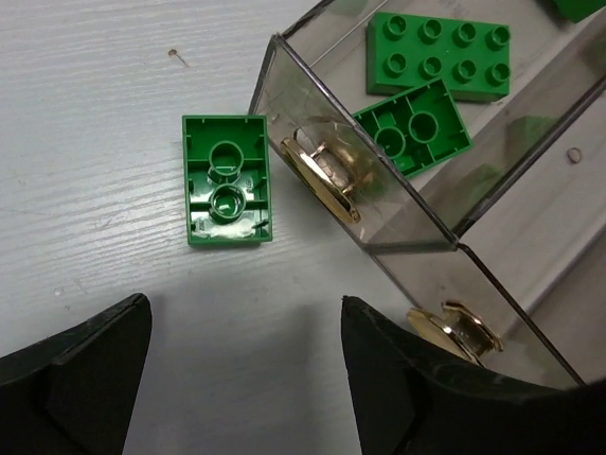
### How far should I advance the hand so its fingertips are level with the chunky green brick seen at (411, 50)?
It's 10.0 cm.

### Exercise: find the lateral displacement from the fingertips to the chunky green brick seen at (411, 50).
It comes to 7.0 cm to the right.

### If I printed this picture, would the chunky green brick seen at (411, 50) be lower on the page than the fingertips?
No.

